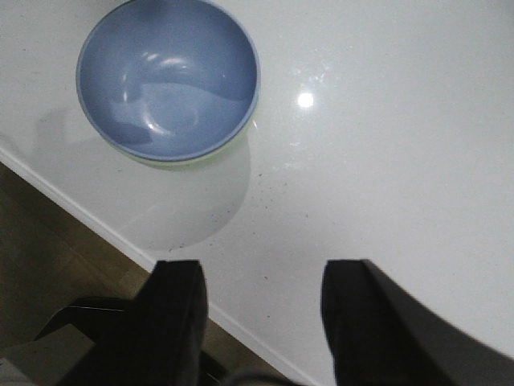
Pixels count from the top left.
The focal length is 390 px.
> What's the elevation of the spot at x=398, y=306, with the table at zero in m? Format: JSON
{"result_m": 0.235}
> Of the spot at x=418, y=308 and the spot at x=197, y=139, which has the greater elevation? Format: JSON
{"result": "spot at x=418, y=308"}
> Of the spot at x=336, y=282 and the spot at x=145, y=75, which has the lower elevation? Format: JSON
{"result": "spot at x=145, y=75"}
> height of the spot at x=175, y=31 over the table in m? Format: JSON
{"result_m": 0.051}
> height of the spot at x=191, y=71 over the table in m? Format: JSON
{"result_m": 0.022}
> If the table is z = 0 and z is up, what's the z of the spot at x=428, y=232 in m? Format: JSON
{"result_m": 0.000}
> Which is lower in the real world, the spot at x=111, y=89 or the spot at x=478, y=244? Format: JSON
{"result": "spot at x=478, y=244"}
